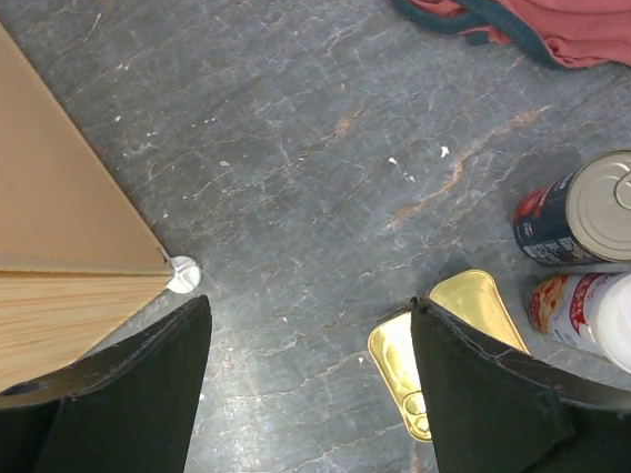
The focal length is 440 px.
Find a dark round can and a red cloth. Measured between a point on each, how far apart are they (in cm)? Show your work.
Dark round can: pixel (607, 212), depth ≈ 28.0 cm
Red cloth: pixel (584, 31), depth ≈ 36.5 cm
Offset across the image ≈ 16.9 cm
Depth offset = 36.5 − 28.0 = 8.5 cm
Straight-line distance = √(offset across the image² + depth offset²) = √(16.9² + 8.5²) = 18.9 cm
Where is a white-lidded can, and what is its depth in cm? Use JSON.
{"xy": [607, 314], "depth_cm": 26.3}
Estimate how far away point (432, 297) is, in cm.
34.4
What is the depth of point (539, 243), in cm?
34.0
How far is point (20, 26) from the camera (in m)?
0.453
